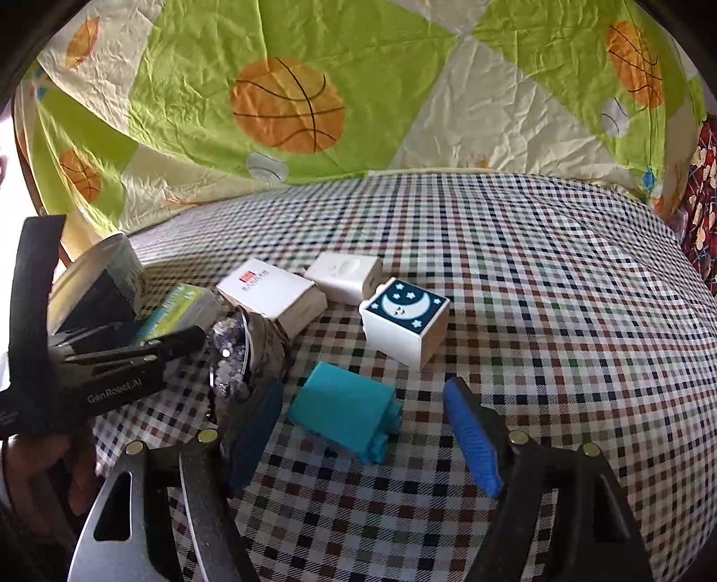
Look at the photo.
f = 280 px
Seen from the camera, pixel <129, 260> lies at a depth of twenty-two centimetres.
Going straight from pixel <129, 260> to pixel <206, 301> covers sixteen centimetres.
The range offset of pixel <291, 194> beyond pixel <356, 206> is six centimetres.
Between pixel <206, 301> and pixel <381, 456>, the greater distance from the camera belongs to pixel <206, 301>.
The estimated distance from pixel <442, 314> to pixel <381, 456> is eight centimetres.
The range from the camera to pixel <442, 314> is fourteen centimetres.
Looking through the camera, pixel <447, 304> is about fourteen centimetres away.
